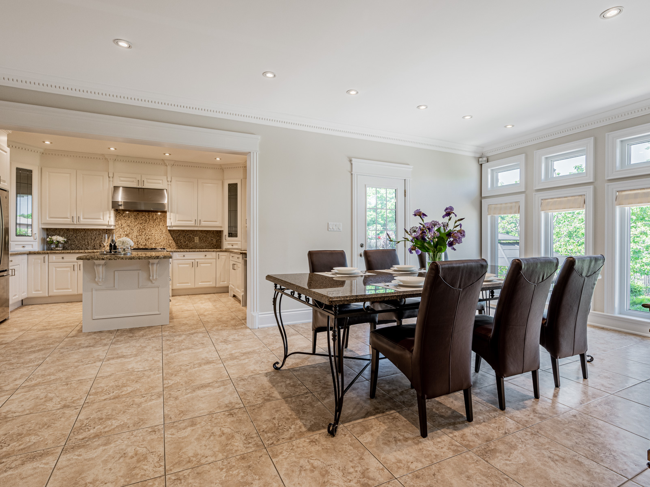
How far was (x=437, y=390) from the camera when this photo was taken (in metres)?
1.82

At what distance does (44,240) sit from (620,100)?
8328 mm

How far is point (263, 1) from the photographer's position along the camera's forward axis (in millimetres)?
2180

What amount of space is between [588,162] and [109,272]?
585 centimetres

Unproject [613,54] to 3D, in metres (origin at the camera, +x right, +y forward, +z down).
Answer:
(2.34, 2.79, -1.54)

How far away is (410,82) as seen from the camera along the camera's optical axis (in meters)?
3.34

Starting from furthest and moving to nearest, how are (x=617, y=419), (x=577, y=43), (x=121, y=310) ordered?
(x=121, y=310) → (x=577, y=43) → (x=617, y=419)

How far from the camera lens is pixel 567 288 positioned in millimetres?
2383

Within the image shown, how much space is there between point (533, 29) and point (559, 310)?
2.01 metres

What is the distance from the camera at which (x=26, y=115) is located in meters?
3.09

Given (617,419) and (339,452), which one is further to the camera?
(617,419)

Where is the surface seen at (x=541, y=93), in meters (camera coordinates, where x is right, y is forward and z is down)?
(2.25, 3.58, -1.56)

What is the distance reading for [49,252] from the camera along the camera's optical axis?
529 cm

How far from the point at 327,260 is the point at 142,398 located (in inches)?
71.9

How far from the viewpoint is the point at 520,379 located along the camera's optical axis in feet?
8.50

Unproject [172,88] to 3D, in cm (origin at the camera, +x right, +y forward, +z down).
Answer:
(-153, 344, -156)

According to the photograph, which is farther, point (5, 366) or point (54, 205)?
point (54, 205)

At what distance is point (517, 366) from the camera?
2144 millimetres

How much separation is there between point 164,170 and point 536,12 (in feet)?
19.7

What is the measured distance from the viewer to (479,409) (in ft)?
6.94

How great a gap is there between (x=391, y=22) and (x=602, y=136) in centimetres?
333

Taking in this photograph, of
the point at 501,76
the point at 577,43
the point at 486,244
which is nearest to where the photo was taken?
the point at 577,43

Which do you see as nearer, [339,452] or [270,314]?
[339,452]
